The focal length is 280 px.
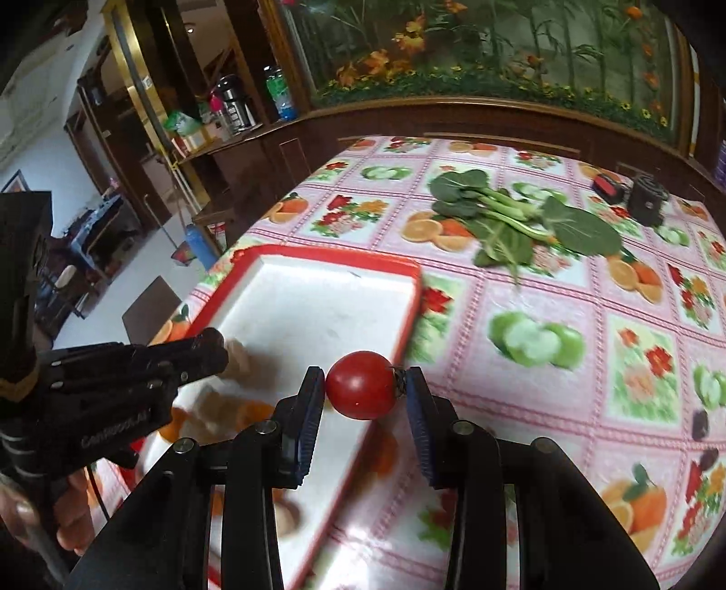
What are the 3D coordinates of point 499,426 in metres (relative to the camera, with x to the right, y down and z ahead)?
(0.094, 0.083, 0.158)

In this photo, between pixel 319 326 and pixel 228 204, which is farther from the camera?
pixel 228 204

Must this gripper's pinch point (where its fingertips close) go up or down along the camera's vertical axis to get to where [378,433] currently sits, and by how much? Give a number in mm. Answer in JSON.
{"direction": "down", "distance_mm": 53}

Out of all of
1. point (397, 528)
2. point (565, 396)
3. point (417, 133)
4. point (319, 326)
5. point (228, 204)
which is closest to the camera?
point (397, 528)

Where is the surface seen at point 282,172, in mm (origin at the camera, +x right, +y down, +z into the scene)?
(-401, -669, 1284)

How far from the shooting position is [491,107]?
30.34 inches

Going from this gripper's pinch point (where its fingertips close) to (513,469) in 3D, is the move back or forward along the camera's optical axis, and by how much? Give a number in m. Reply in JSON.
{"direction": "back", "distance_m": 0.070}

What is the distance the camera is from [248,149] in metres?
1.17

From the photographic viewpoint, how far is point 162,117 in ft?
3.96

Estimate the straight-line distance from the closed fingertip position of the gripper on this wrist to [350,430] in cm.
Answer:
7.5

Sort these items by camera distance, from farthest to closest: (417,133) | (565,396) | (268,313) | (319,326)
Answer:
1. (417,133)
2. (268,313)
3. (319,326)
4. (565,396)

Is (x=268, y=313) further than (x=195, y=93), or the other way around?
(x=195, y=93)

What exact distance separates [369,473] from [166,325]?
295 millimetres

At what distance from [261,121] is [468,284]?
152.8 centimetres

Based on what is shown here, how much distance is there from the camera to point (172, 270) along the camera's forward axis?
1882 millimetres

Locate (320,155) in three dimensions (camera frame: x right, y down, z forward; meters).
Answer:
(-0.205, -0.744, 1.267)

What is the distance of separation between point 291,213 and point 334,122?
996 mm

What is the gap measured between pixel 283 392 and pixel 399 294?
0.432 ft

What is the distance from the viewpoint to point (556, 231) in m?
0.25

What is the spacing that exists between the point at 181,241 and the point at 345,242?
2.51 m

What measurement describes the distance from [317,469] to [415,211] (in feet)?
0.98

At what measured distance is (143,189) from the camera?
8.076 feet

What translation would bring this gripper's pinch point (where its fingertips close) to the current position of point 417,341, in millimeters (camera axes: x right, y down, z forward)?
(44, -6, 88)

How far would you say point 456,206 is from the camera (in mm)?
298

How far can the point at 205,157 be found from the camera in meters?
1.52

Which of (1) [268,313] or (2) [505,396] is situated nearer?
(2) [505,396]

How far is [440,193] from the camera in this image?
332 mm
